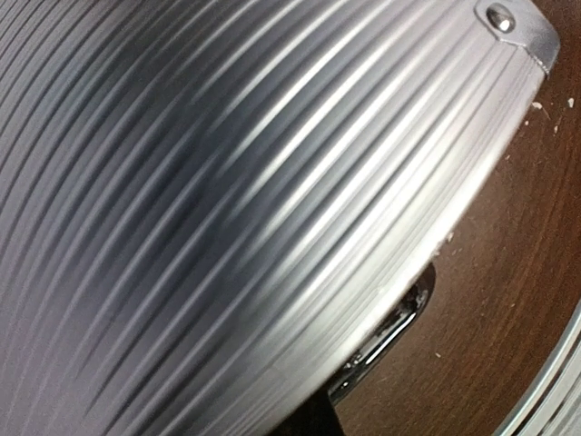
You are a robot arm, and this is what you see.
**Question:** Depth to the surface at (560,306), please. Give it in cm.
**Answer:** Around 11.4cm.

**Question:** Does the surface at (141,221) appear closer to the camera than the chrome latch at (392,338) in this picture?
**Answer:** Yes.

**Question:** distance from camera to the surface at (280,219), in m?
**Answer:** 0.038m or so.

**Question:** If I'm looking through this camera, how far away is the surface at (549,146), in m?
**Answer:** Maybe 0.107m.

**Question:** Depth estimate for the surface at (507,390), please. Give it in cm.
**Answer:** 11.5cm or so.

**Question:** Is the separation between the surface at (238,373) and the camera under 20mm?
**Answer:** No.

